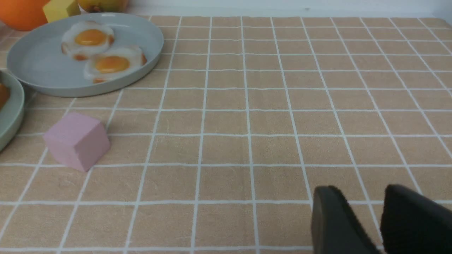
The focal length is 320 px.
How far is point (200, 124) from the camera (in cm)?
33.2
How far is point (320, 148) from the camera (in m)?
0.310
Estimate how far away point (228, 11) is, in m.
0.532
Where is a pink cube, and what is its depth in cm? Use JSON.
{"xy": [76, 139], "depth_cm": 26.6}
